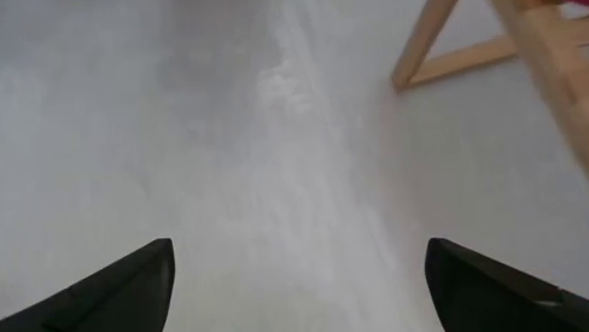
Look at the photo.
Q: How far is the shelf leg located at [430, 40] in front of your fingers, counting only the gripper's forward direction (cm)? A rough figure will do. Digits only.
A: 25
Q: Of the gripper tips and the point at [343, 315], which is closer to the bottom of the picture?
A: the point at [343, 315]
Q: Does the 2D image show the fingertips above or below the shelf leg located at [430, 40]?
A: below
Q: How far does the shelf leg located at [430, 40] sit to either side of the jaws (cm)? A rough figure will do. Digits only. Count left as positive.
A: -12
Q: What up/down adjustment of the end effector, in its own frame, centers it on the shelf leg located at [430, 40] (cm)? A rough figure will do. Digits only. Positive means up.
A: 6
